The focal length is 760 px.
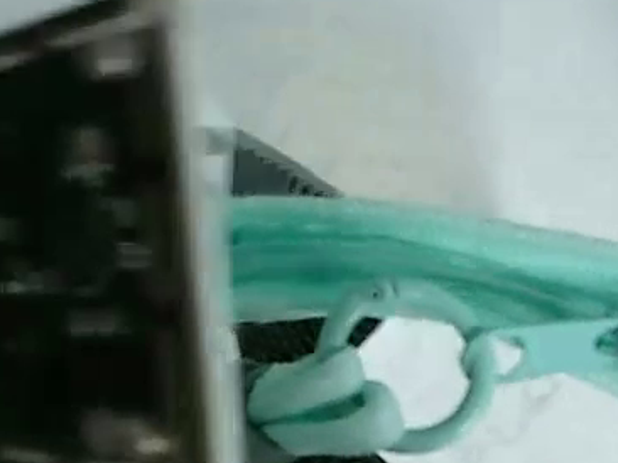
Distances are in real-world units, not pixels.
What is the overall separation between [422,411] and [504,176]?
11.0 cm

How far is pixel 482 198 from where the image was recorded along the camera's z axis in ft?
1.128

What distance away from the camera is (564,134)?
360 mm

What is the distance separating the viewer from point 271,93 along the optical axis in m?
0.328

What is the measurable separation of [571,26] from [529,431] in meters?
0.186

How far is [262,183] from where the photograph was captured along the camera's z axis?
177 millimetres

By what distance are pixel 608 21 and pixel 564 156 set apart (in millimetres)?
70

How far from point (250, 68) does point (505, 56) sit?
117mm

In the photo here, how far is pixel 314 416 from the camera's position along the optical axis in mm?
113

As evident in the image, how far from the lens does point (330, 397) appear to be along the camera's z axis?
0.112 metres

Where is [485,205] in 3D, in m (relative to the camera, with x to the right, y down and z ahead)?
(0.077, -0.011, 0.344)

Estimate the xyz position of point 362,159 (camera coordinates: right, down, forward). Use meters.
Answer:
(0.023, -0.030, 0.333)

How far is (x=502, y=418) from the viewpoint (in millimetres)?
329

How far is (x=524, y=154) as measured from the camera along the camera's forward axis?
1.158 ft

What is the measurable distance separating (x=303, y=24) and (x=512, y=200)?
12.0 cm

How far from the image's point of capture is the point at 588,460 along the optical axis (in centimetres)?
33.6

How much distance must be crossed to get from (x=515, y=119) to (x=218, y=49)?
136mm

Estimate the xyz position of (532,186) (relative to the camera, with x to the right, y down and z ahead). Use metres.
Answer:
(0.099, -0.019, 0.351)
